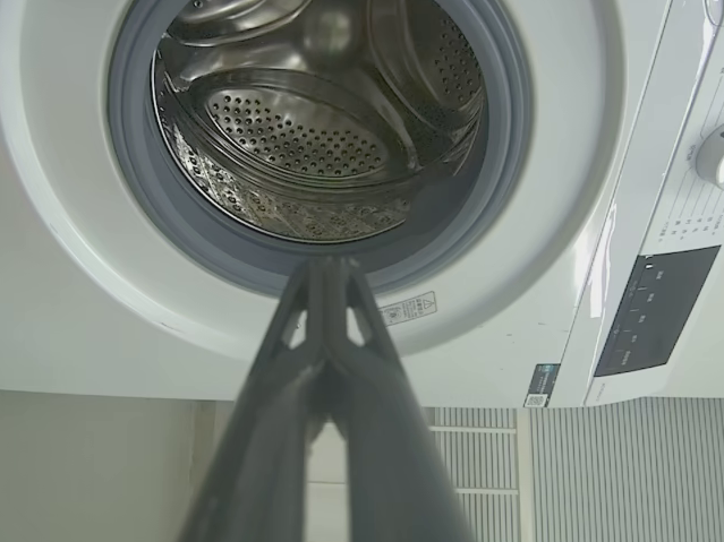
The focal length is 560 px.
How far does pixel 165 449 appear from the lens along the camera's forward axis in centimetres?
148.7

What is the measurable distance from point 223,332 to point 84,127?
0.792ft

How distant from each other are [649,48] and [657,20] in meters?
0.019

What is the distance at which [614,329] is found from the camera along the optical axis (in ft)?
1.839

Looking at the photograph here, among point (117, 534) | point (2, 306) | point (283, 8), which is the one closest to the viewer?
point (2, 306)

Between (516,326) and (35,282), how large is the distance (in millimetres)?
467

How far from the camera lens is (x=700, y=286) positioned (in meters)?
0.551

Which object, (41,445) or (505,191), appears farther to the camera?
(41,445)

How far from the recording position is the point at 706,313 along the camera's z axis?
0.582m

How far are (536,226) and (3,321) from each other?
1.754 feet

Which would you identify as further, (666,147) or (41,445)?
(41,445)

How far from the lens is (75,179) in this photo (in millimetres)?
476

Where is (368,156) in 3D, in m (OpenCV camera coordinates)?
(0.010, -0.175, 0.844)

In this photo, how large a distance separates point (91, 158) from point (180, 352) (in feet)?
0.710

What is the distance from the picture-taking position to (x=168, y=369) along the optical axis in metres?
0.594

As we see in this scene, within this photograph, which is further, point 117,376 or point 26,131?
point 117,376

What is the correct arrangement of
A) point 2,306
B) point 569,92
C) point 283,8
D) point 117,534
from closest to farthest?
point 569,92 → point 2,306 → point 283,8 → point 117,534

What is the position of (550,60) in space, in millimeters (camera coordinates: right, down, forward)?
(141, -158, 415)

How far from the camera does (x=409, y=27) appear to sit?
717mm

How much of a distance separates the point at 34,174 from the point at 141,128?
10.6 cm

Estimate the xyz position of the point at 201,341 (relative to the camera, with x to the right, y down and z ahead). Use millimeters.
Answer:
(-165, 71, 571)

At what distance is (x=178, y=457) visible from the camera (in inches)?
62.15

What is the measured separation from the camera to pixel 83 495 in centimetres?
105.9
